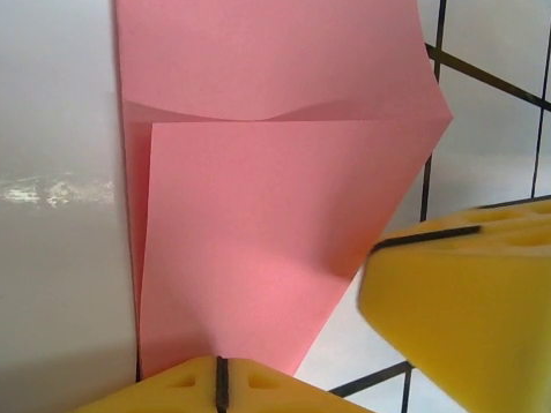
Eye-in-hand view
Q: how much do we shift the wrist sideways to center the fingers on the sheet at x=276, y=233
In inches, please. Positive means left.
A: -0.5
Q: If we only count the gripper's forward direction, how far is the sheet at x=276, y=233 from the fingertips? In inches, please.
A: 0.8
